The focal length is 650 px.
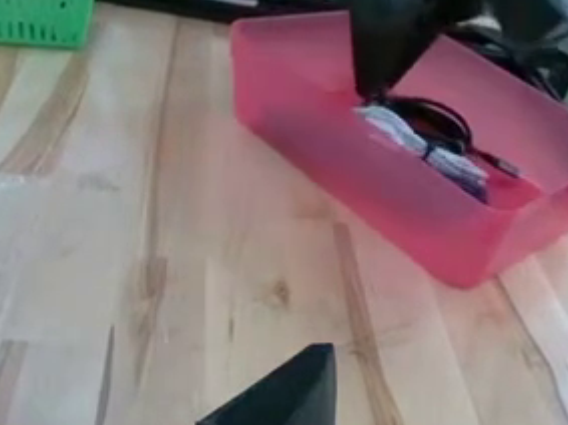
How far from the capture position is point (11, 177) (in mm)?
411

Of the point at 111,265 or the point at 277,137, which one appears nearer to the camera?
the point at 111,265

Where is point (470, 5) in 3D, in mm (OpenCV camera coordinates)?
(105, -117, 362)

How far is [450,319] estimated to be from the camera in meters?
0.365

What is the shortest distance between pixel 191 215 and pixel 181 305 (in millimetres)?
77

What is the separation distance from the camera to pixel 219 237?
396mm

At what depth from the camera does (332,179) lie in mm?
436

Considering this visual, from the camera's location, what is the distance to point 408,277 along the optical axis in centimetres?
39.2

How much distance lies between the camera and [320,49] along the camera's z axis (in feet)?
1.733

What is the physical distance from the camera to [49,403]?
290 mm

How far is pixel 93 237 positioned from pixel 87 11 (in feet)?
0.755

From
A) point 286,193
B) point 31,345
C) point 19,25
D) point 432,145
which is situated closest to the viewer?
point 31,345

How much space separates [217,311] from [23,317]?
8.8cm

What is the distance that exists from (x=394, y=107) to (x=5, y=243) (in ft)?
0.982

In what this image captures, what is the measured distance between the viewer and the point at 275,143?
472 mm

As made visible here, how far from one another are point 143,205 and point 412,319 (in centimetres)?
17.3

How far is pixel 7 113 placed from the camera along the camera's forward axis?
18.32 inches

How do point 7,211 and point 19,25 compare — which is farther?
point 19,25

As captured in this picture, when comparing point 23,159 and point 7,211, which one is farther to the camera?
point 23,159

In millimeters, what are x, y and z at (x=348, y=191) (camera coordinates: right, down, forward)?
(43, -14, 429)

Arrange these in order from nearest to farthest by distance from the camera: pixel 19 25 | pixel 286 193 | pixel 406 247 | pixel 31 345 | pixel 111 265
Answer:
pixel 31 345 → pixel 111 265 → pixel 406 247 → pixel 286 193 → pixel 19 25

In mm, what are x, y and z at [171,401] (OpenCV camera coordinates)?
(-48, 84, 298)

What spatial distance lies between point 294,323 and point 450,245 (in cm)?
10.4
